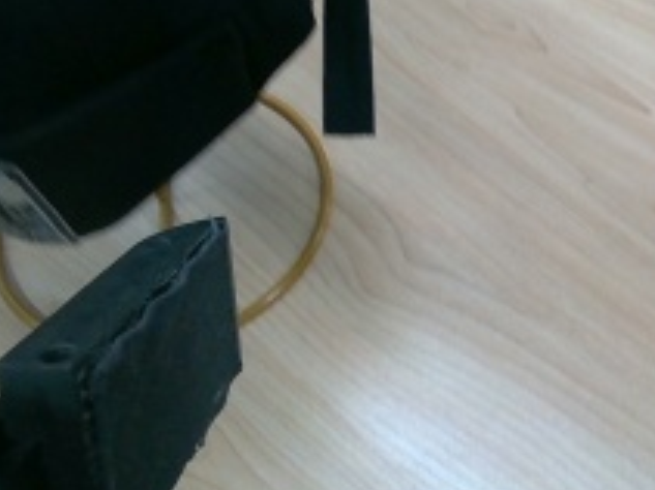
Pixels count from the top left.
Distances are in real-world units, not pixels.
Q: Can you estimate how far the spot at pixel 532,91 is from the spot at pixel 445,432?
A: 7.7 in
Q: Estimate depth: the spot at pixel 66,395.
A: 2.6 in
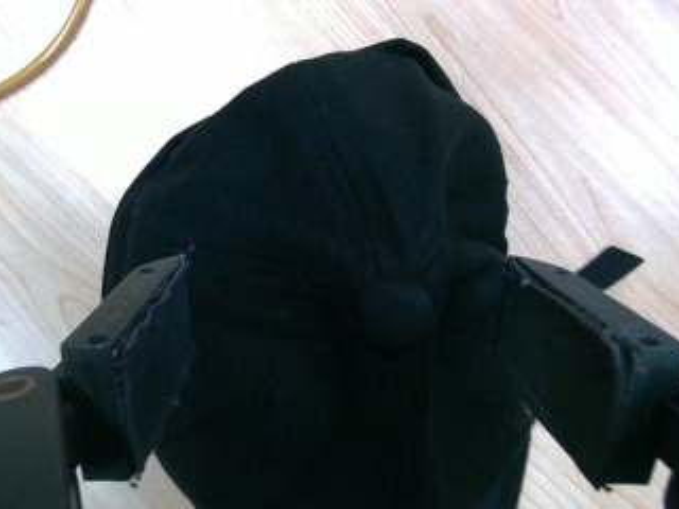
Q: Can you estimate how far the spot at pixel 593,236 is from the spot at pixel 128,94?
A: 9.5 in
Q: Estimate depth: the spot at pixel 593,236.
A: 9.7 in
